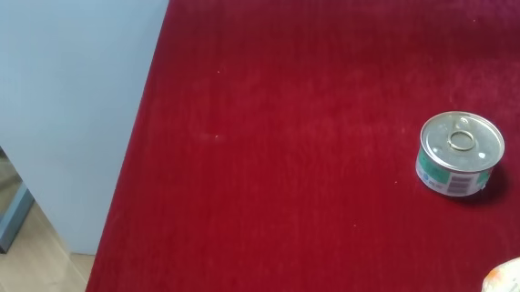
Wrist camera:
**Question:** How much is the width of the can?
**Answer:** Approx. 6.2 centimeters

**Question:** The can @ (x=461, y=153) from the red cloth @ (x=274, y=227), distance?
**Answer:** Approx. 15.7 centimeters

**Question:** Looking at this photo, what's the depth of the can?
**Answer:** Approx. 43.4 centimeters

